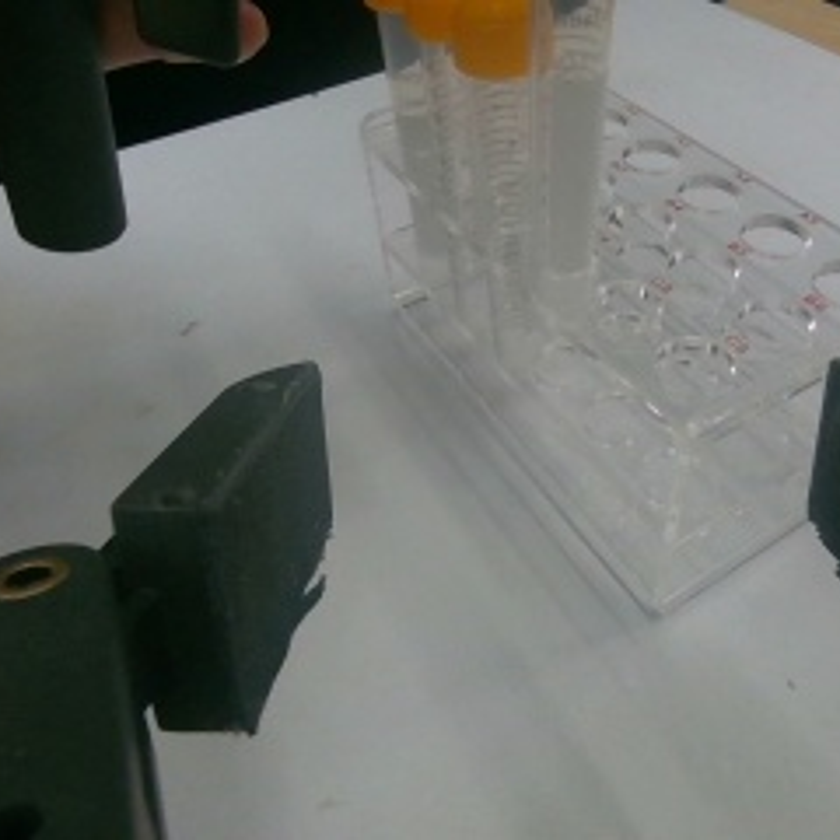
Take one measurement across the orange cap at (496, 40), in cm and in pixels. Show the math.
True size: about 1.6 cm
Edges: (456, 40), (530, 40)
Apparent size = 530 - 456 = 74 px
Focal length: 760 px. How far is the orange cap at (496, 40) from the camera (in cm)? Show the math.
Depth = focal length * true size / apparent size = 760 * 1.6 / 74 = 16.4 cm
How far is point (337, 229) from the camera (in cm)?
31.7
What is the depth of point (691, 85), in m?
0.39
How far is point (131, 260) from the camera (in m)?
0.31
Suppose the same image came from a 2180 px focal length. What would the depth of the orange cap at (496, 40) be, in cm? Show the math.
Depth = focal length * true size / apparent size = 2180 * 1.6 / 74 = 47.1 cm
